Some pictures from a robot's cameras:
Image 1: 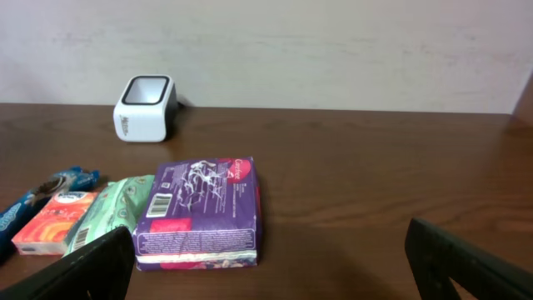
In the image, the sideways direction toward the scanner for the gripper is left.
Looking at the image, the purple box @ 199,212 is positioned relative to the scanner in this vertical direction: down.
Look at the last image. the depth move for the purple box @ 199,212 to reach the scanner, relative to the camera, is farther
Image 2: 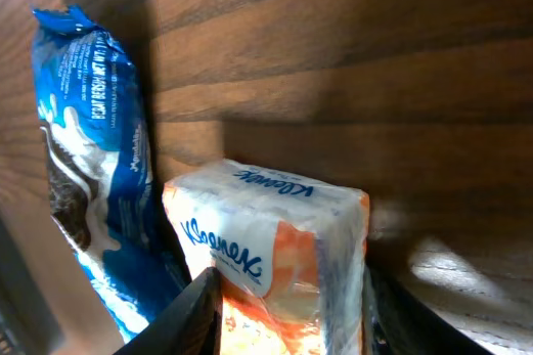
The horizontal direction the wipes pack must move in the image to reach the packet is left.
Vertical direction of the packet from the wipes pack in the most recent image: up
